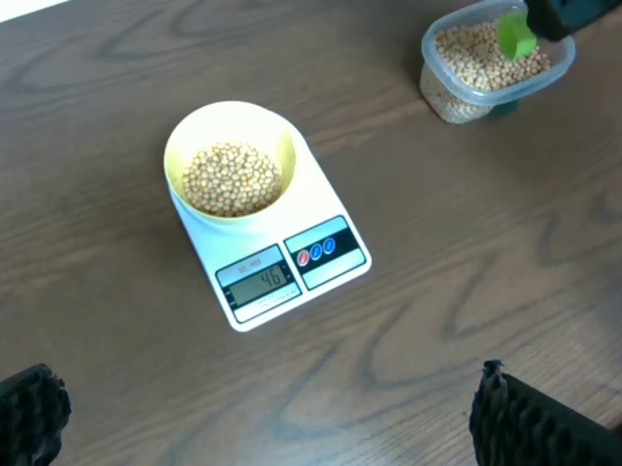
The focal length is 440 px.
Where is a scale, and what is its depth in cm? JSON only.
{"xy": [280, 255], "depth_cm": 42.3}
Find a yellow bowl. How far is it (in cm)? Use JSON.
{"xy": [224, 121], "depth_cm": 41.5}
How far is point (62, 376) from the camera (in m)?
0.39
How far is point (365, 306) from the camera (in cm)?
43.0
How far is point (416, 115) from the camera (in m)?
0.52
